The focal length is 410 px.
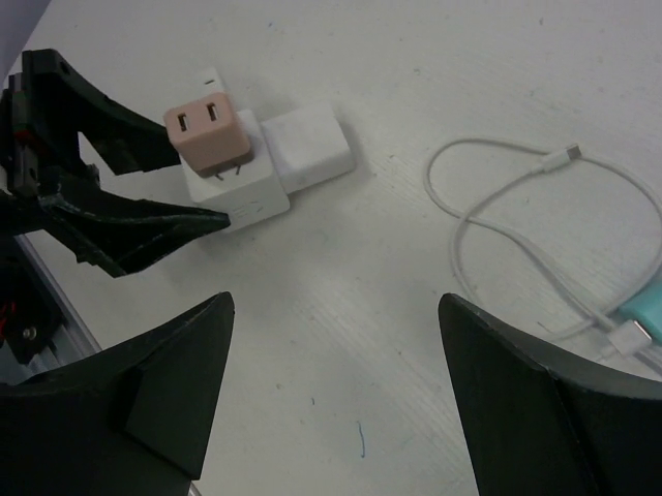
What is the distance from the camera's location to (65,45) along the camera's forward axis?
50.7cm

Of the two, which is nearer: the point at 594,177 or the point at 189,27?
the point at 594,177

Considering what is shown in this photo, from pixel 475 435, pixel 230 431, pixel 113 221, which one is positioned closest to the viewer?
pixel 475 435

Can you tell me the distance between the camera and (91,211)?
21.3 cm

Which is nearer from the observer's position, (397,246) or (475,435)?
(475,435)

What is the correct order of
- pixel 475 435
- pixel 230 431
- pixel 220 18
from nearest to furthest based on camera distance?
pixel 475 435 < pixel 230 431 < pixel 220 18

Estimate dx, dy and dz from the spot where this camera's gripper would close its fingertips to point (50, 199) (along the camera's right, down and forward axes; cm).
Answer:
(-13.8, -4.4, 4.5)

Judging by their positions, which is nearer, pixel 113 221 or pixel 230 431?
pixel 113 221

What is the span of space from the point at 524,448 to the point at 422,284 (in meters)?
0.206

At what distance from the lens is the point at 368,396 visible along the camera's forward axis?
287 mm

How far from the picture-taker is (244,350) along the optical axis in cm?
33.3

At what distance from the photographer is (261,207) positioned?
0.302m

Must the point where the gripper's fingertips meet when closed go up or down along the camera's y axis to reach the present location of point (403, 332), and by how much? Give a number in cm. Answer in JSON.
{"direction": "down", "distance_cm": 3.6}

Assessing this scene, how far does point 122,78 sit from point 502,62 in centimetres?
40.0

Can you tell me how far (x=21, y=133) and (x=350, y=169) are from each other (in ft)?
0.671

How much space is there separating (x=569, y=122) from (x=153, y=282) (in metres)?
0.366

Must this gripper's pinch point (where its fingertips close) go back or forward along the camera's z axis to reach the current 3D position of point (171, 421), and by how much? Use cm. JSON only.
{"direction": "back", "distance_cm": 5.4}

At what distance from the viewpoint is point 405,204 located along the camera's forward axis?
298 mm

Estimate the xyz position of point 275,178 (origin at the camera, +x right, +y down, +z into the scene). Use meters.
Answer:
(-0.044, -0.052, 0.279)

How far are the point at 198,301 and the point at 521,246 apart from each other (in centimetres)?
26.6

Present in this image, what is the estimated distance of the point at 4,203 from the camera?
0.214 meters

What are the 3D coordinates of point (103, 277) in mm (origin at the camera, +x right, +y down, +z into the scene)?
(-241, 24, 413)

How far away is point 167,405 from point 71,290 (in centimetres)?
41.6

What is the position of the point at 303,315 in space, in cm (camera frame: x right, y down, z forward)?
(-2.8, 4.8, 31.7)

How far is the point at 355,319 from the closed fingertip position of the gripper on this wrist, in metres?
0.154

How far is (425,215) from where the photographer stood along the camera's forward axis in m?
0.291

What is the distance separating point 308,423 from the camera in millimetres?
302
